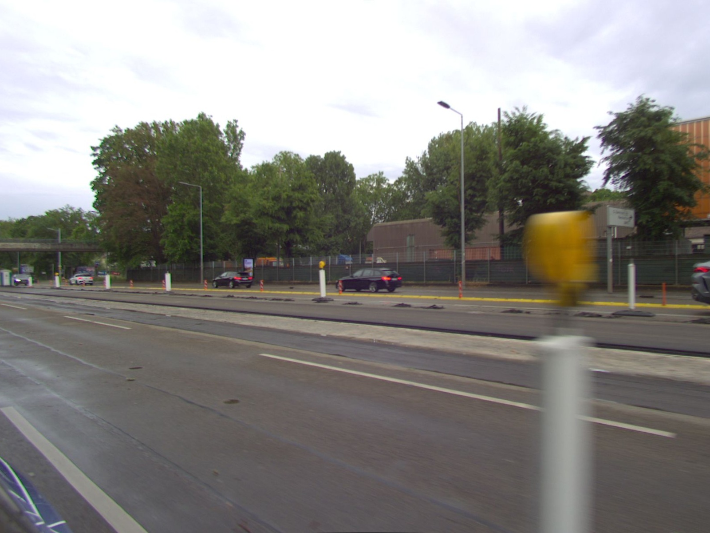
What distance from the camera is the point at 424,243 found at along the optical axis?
55.9 meters

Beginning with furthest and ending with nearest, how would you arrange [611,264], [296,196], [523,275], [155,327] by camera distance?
[296,196] > [523,275] > [611,264] > [155,327]

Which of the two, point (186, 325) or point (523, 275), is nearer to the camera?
point (186, 325)

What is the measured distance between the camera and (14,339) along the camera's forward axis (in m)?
9.09

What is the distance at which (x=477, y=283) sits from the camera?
28.3 metres

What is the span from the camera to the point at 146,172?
61.5 m

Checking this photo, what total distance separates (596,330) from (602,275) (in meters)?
18.2

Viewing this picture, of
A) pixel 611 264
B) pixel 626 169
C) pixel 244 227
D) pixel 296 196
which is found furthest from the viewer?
pixel 244 227

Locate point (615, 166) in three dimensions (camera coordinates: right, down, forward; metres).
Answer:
(13.44, -5.00, 22.32)

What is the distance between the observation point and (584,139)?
1.17 metres

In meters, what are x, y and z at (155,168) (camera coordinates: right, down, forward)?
(-24.46, -11.71, 55.42)

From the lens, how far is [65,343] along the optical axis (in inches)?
327

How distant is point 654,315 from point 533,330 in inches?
116

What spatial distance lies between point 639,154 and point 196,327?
21691mm

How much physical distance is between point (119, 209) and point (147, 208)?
270 inches

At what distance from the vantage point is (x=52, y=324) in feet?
38.3

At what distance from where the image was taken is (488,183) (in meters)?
31.4

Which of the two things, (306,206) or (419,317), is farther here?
(306,206)

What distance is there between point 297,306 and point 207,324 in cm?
357

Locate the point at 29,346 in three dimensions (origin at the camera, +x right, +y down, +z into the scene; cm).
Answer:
(-576, 138, 808)

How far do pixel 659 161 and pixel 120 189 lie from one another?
62869 mm

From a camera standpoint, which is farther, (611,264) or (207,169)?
(207,169)

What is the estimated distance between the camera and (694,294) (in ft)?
34.5
